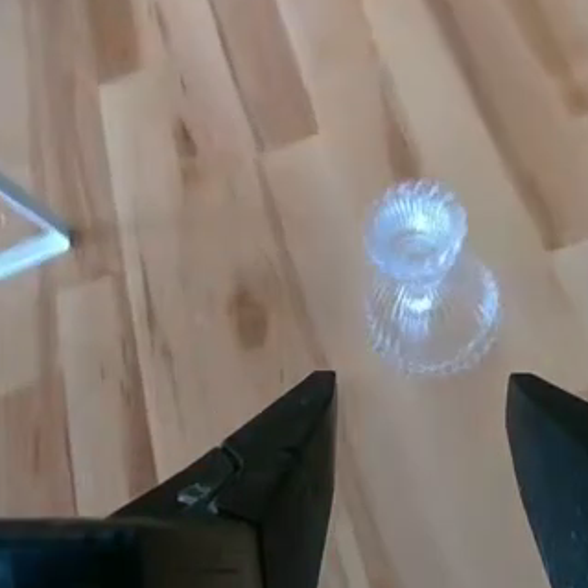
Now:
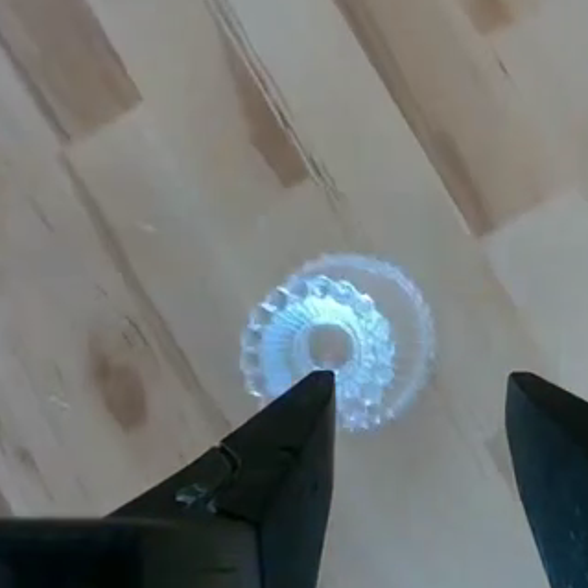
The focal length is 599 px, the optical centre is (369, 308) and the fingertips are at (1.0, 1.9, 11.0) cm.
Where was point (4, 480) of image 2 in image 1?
[146, 368]
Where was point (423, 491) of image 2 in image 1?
[474, 439]
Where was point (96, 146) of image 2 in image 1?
[281, 156]
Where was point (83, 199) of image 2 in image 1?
[262, 188]
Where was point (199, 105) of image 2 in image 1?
[358, 140]
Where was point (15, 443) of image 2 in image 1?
[163, 341]
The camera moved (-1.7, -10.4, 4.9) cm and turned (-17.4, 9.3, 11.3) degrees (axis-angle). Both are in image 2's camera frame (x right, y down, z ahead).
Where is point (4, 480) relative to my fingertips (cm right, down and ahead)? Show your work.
Match in image 1: (146, 368)
Lens distortion: small
Without the rotation = (146, 368) rotated by (17.4, -9.3, -11.3) degrees = (25, 240)
Shift in y = 240 - 480 = -240 px
Pixels from centre = 240 - 308 = -68 px
Depth = (focal length × move down - pixels from centre × move ahead) / shift = (599 × (-10.4) - (-68) × 4.9) / (-240) = (-6229.6 - (-333.2)) / (-240) = -5896.4 / (-240) = 24.6 cm
Right of the camera ≈ -15.2 cm
Down from the camera ≈ 7.2 cm
Offset = (right, down, depth) - fingertips = (-15.2, 7.2, 24.6) - (1.0, 1.9, 11.0) = (-16.2, 5.3, 13.6) cm
Would closing now pinch that exact spot? no
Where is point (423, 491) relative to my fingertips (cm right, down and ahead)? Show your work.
Match in image 1: (474, 439)
Lens distortion: small
Without the rotation = (474, 439) rotated by (17.4, -9.3, -11.3) degrees = (380, 242)
Shift in y = 242 - 491 = -249 px
Pixels from centre = 242 - 308 = -66 px
Depth = (focal length × move down - pixels from centre × move ahead) / shift = (599 × (-10.4) - (-66) × 4.9) / (-249) = (-6229.6 - (-323.4)) / (-249) = -5906.2 / (-249) = 23.7 cm
Right of the camera = (x - centre x) × depth / focal length = (423 - 369) × 23.7 / 599 = 2.1 cm
Down from the camera = (y - centre y) × depth / focal length = (491 - 308) × 23.7 / 599 = 7.2 cm
Offset = (right, down, depth) - fingertips = (2.1, 7.2, 23.7) - (1.0, 1.9, 11.0) = (1.1, 5.3, 12.7) cm
Would closing now pinch that exact spot? no
